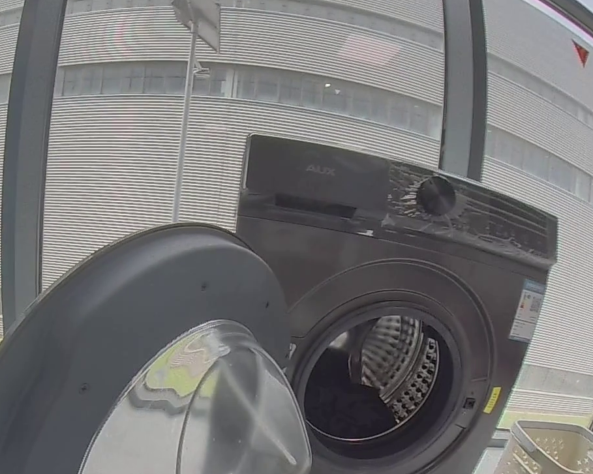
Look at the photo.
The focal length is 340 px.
point (316,40) depth value - 1.189 metres
point (203,154) depth estimate - 1.125 metres
line length point (42,382) to point (316,40) - 1.318 metres
point (19,264) depth (from camera) - 0.889 metres
point (216,117) distance to camera - 1.132 metres
point (42,382) distance from viewpoint - 0.141 metres
